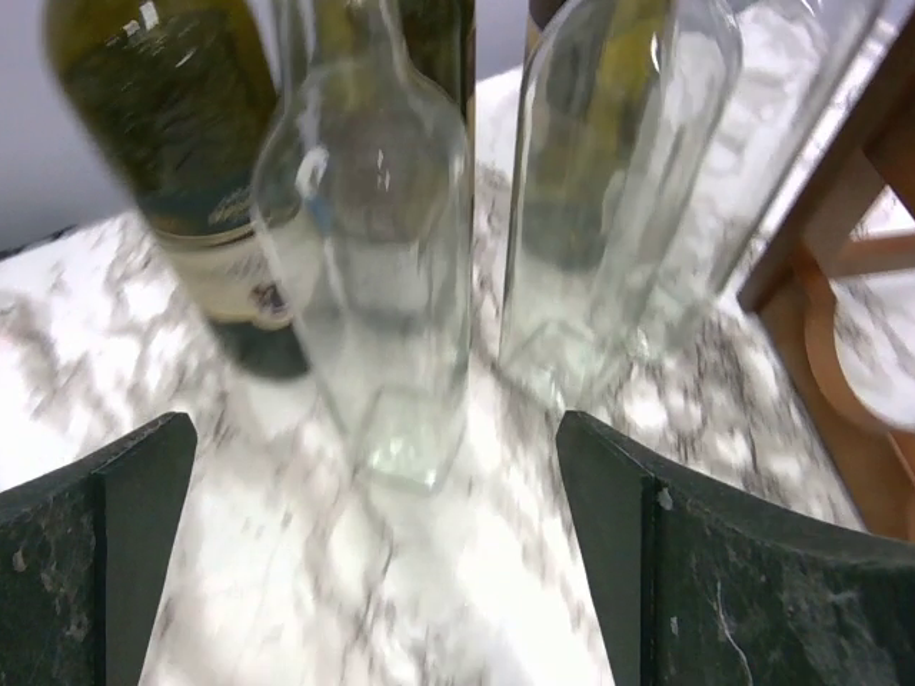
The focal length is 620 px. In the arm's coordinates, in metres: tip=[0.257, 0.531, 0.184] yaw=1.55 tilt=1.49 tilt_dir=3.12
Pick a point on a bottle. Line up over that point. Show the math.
Bottle: at (629, 75)
Where the gripper would land: (416, 594)
Error right in the image ≈ 0.079 m
Error up in the image ≈ 0.106 m
Image right, in the arm's axes = (cos(yaw), sin(yaw)) = (cos(1.55), sin(1.55)) = (0.021, 1.000)
Image up, in the arm's axes = (-sin(yaw), cos(yaw)) = (-1.000, 0.021)
Move = error right * image right + error up * image up = 0.079 * (0.021, 1.000) + 0.106 * (-1.000, 0.021) = (-0.104, 0.081) m
New position = tip + move = (0.257, 0.531) + (-0.104, 0.081) = (0.153, 0.612) m
Length of the move = sqrt((-0.104)^2 + 0.081^2) = 0.132 m
Lined up to begin with (within 0.02 m)? 0.132 >= 0.02, so no
